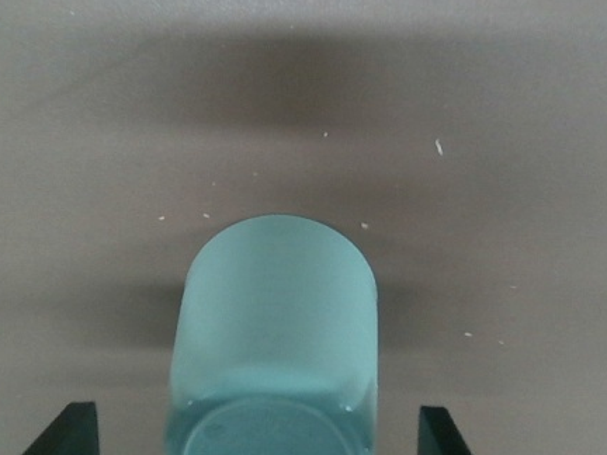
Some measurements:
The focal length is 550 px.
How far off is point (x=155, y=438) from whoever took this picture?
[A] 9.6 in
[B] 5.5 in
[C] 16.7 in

A

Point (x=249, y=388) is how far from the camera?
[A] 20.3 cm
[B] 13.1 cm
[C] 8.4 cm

B

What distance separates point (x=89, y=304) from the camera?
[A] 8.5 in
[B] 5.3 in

A

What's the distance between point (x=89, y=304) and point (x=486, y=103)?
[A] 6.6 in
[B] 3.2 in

A

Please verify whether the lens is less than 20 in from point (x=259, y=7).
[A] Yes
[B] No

A

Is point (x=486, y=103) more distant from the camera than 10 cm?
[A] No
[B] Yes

B

